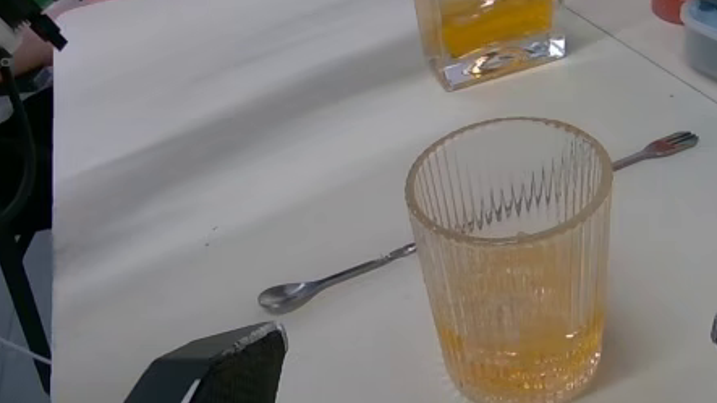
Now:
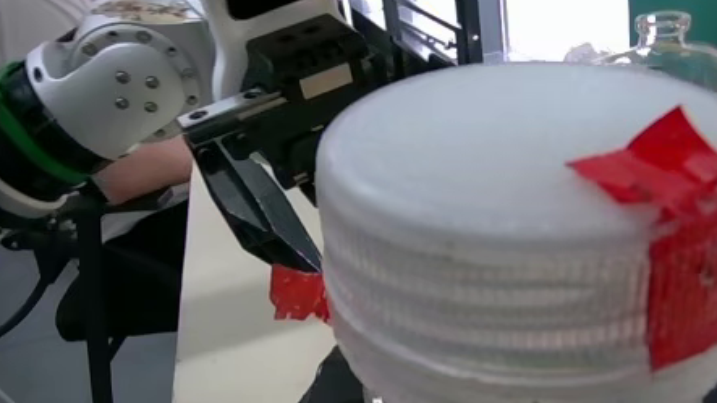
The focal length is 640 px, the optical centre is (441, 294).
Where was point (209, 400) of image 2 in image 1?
[86, 237]
